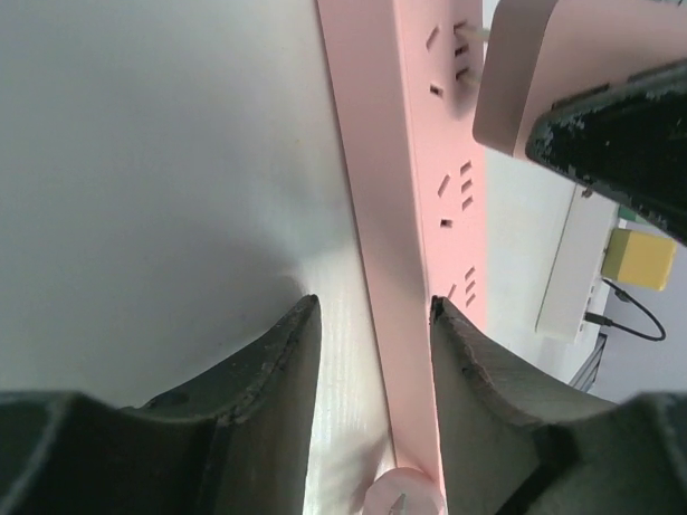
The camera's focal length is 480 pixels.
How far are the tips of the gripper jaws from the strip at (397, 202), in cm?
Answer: 3.3 centimetres.
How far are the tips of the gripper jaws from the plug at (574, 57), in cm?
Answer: 8.7 centimetres.
